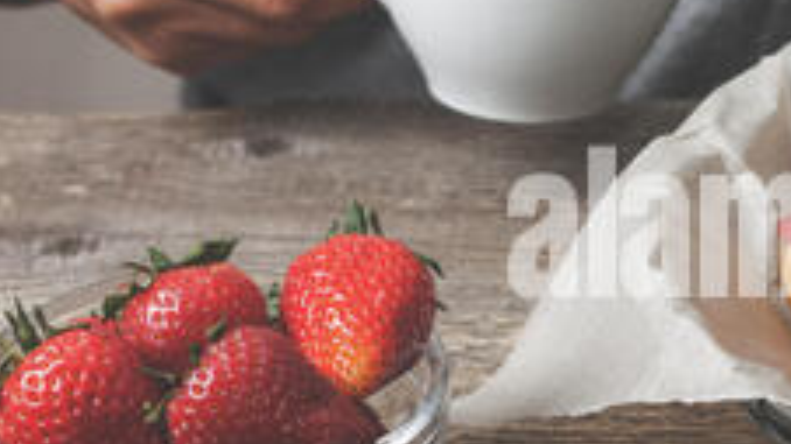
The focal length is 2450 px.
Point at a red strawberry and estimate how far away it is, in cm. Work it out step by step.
Position in the image: (260, 414)
Edge pixels: (173, 396), (376, 431)
Span in the image = √((376 − 173)² + (431 − 396)²) = 206 px
Real span ≈ 4.3 cm
Depth = focal length × real span / span in the image = 2450 × 4.3 / 206 = 51.1 cm
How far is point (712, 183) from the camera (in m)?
0.637
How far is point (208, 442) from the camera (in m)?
0.509
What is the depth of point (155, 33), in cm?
75.2
